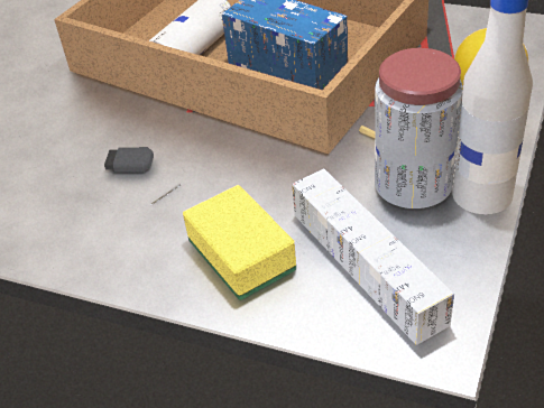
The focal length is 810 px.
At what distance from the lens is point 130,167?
88.6 cm

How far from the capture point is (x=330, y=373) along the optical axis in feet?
2.30

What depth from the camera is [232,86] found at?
903mm

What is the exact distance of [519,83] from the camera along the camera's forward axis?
0.70m

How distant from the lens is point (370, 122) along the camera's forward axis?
0.92 metres

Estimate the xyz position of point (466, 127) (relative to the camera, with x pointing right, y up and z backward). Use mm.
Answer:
(179, 71, -749)

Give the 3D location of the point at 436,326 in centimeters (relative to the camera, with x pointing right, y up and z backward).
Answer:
(14.2, -10.6, -69.2)

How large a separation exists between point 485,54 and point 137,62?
435 mm

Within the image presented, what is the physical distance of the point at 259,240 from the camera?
74.5cm

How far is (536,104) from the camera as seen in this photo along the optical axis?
922 millimetres

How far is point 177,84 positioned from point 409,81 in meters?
0.32

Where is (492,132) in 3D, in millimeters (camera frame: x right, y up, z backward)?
(199, 64, -732)

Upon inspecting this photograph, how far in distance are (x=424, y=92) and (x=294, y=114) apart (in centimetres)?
19.6

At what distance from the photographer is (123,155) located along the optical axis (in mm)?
896

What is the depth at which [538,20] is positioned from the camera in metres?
1.05
